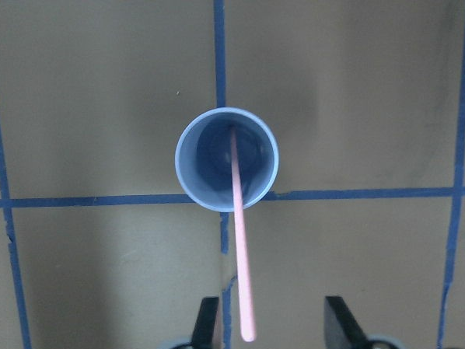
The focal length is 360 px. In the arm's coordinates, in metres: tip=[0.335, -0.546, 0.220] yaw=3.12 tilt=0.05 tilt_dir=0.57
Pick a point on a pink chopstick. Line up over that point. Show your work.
Pink chopstick: pixel (247, 320)
Going straight down, the gripper lands at: (265, 210)
Error right in the image ≈ -0.013 m
Error up in the image ≈ -0.022 m
Image right, in the arm's axes = (cos(yaw), sin(yaw)) = (cos(3.12), sin(3.12)) = (-1.000, 0.022)
Image up, in the arm's axes = (-sin(yaw), cos(yaw)) = (-0.022, -1.000)
Move = error right · image right + error up · image up = -0.013 · (-1.000, 0.022) + (-0.022) · (-0.022, -1.000) = (0.013, 0.022) m
Goal = tip + move = (0.335, -0.546) + (0.013, 0.022) = (0.348, -0.524) m
Length of the move = √(0.013² + 0.022²) = 0.026 m
Lined up before the move (within 0.02 m)? 0.026 ≥ 0.02, so no
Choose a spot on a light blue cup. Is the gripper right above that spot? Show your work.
Light blue cup: pixel (202, 161)
Going straight down, the gripper lands at: (265, 210)
Error right in the image ≈ -0.060 m
Error up in the image ≈ 0.057 m
Image right, in the arm's axes = (cos(yaw), sin(yaw)) = (cos(3.12), sin(3.12)) = (-1.000, 0.022)
Image up, in the arm's axes = (-sin(yaw), cos(yaw)) = (-0.022, -1.000)
Move = error right · image right + error up · image up = -0.060 · (-1.000, 0.022) + 0.057 · (-0.022, -1.000) = (0.059, -0.058) m
Goal = tip + move = (0.335, -0.546) + (0.059, -0.058) = (0.394, -0.604) m
Length of the move = √(0.059² + (-0.058)²) = 0.083 m
Lined up (within 0.02 m)? 0.083 ≥ 0.02, so no
